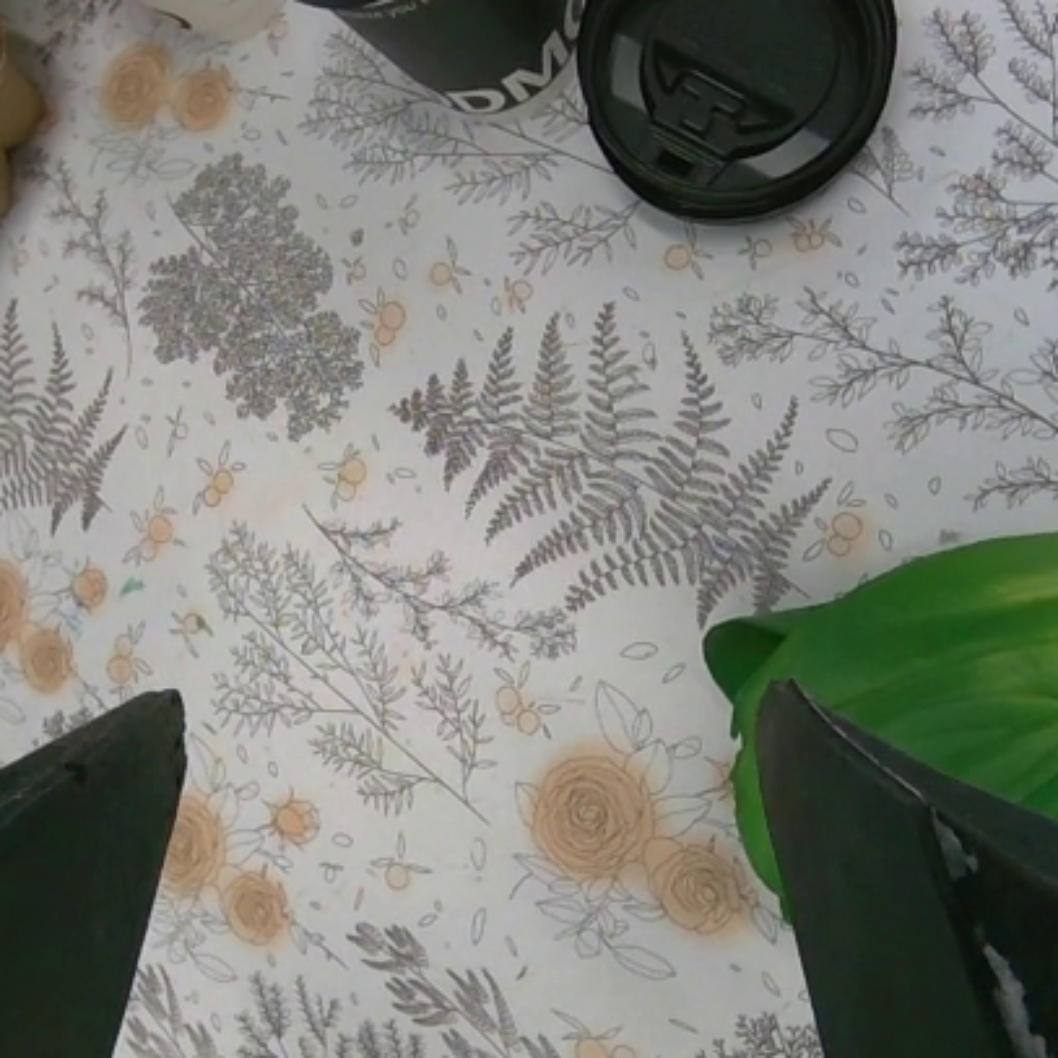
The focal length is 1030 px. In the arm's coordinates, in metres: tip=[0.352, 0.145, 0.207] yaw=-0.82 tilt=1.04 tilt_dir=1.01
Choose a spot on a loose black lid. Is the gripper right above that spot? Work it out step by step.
Loose black lid: pixel (739, 66)
Where the gripper would land: (721, 705)
Gap right in the image ≈ 0.017 m
Gap up in the image ≈ 0.194 m
Image right, in the arm's axes = (cos(yaw), sin(yaw)) = (cos(-0.82), sin(-0.82)) = (0.682, -0.731)
Image up, in the arm's axes = (-sin(yaw), cos(yaw)) = (0.731, 0.682)
Move = gap right × image right + gap up × image up = 0.017 × (0.682, -0.731) + 0.194 × (0.731, 0.682) = (0.153, 0.120) m
Goal = tip + move = (0.352, 0.145) + (0.153, 0.120) = (0.505, 0.265) m
Length of the move = √(0.153² + 0.120²) = 0.194 m
Lined up (within 0.02 m)? 0.194 ≥ 0.02, so no
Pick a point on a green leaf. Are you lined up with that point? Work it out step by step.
Green leaf: pixel (1051, 690)
Where the gripper would land: (721, 705)
Gap right in the image ≈ 0.088 m
Gap up in the image ≈ 0.004 m
Image right, in the arm's axes = (cos(yaw), sin(yaw)) = (cos(-0.82), sin(-0.82)) = (0.682, -0.731)
Image up, in the arm's axes = (-sin(yaw), cos(yaw)) = (0.731, 0.682)
Move = gap right × image right + gap up × image up = 0.088 × (0.682, -0.731) + 0.004 × (0.731, 0.682) = (0.063, -0.062) m
Goal = tip + move = (0.352, 0.145) + (0.063, -0.062) = (0.415, 0.083) m
Length of the move = √(0.063² + (-0.062)²) = 0.088 m
Lined up (within 0.02 m)? 0.088 ≥ 0.02, so no
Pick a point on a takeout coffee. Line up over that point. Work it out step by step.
Takeout coffee: pixel (427, 6)
Where the gripper would land: (721, 705)
Gap right in the image ≈ -0.059 m
Gap up in the image ≈ 0.197 m
Image right, in the arm's axes = (cos(yaw), sin(yaw)) = (cos(-0.82), sin(-0.82)) = (0.682, -0.731)
Image up, in the arm's axes = (-sin(yaw), cos(yaw)) = (0.731, 0.682)
Move = gap right × image right + gap up × image up = -0.059 × (0.682, -0.731) + 0.197 × (0.731, 0.682) = (0.104, 0.177) m
Goal = tip + move = (0.352, 0.145) + (0.104, 0.177) = (0.456, 0.322) m
Length of the move = √(0.104² + 0.177²) = 0.205 m
Lined up to begin with (within 0.02 m)? 0.205 ≥ 0.02, so no
